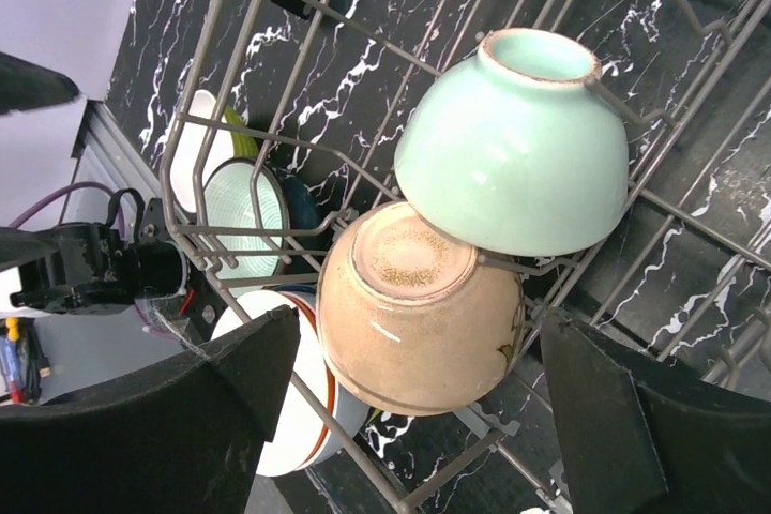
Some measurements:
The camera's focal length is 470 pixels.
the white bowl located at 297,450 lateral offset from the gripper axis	8.0 cm to the left.
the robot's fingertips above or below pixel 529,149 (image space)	Below.
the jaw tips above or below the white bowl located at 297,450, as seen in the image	Above.
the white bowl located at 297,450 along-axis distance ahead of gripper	1.1 cm.
